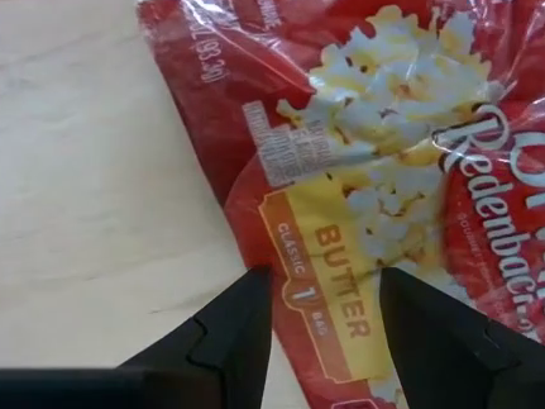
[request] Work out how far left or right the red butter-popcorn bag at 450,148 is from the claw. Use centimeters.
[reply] Right 2.6 centimeters
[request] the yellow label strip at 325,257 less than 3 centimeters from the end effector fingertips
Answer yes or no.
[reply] Yes
